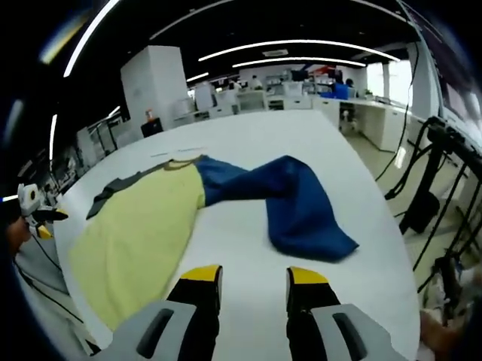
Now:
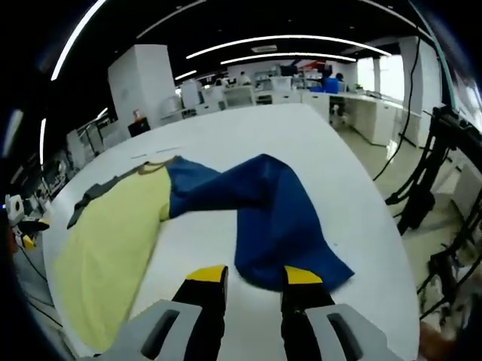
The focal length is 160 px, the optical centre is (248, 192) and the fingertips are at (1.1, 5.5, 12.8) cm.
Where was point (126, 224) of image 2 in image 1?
[161, 211]
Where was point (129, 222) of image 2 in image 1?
[165, 209]
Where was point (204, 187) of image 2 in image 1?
[236, 181]
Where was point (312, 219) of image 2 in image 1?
[327, 206]
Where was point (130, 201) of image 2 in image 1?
[162, 192]
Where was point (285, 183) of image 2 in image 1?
[305, 178]
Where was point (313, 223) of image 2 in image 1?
[327, 210]
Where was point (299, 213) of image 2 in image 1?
[316, 202]
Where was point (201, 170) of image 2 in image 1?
[228, 167]
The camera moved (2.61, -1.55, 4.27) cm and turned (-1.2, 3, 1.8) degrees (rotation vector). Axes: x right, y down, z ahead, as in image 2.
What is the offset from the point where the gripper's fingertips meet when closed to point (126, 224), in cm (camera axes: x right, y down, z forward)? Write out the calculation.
Match in image 1: (161, 211)
Lens distortion: too large to triangulate
Depth: about 17.8 cm
Right of the camera: about -17.6 cm
Down from the camera: about 4.7 cm
From the fingertips = (right, down, depth) - fingertips = (-17.6, 4.7, 17.8) - (1.1, 5.5, 12.8) = (-18.7, -0.8, 5.0) cm
Would the fingertips close on that exact spot? no
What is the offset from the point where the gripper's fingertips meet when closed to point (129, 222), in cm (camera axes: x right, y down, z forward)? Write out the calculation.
Match in image 1: (165, 209)
Lens distortion: too large to triangulate
Depth: about 18.0 cm
Right of the camera: about -17.1 cm
Down from the camera: about 4.3 cm
From the fingertips = (right, down, depth) - fingertips = (-17.1, 4.3, 18.0) - (1.1, 5.5, 12.8) = (-18.2, -1.2, 5.2) cm
Would the fingertips close on that exact spot? no
